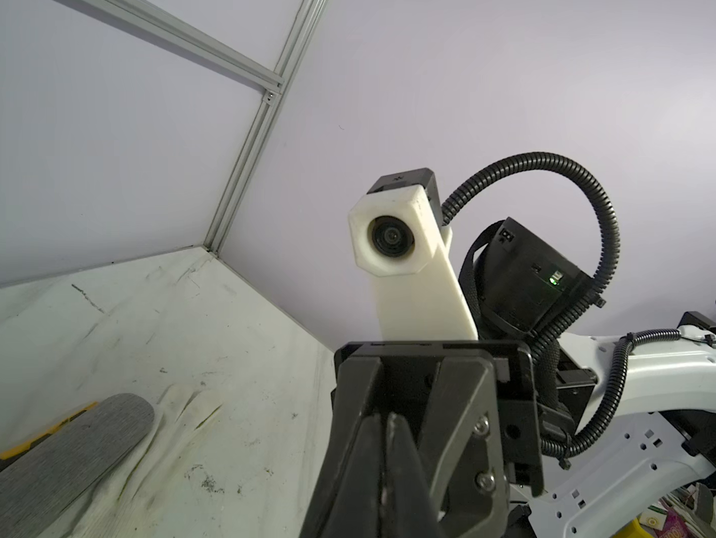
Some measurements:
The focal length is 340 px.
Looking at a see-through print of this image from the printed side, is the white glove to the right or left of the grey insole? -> right
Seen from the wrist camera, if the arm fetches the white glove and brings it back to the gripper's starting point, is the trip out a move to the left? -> yes
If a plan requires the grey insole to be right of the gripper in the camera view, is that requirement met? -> no
